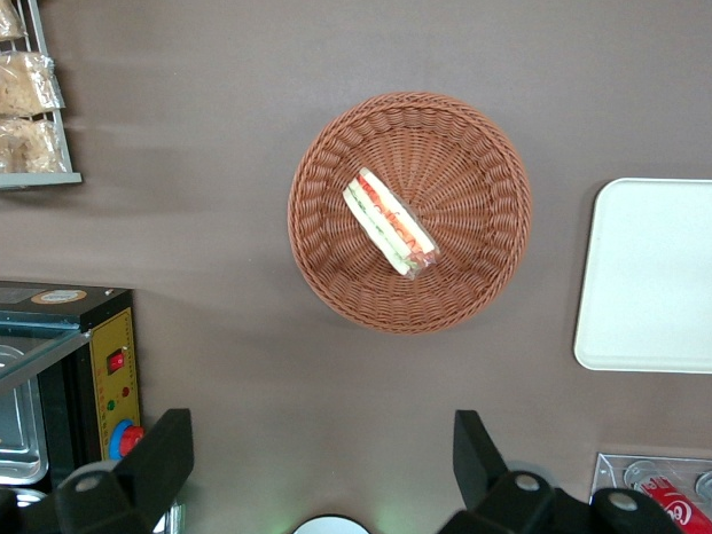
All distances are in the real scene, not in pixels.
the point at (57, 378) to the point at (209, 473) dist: 0.289 m
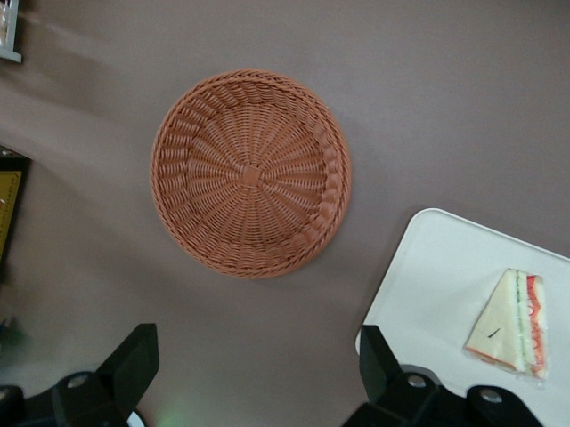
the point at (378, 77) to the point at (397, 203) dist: 0.184 m
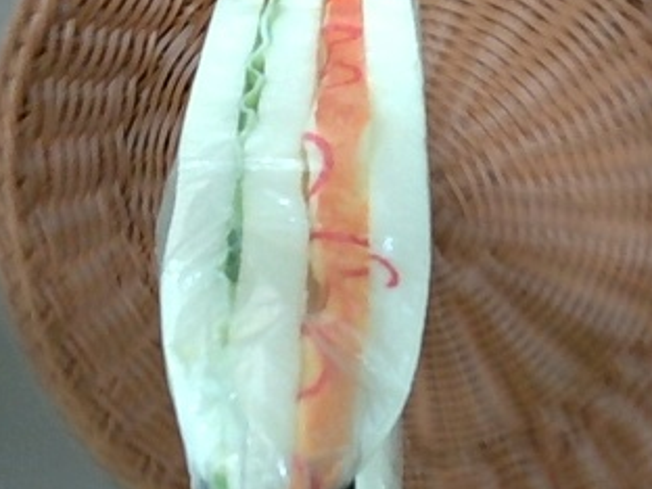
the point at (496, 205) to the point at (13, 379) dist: 0.228 m
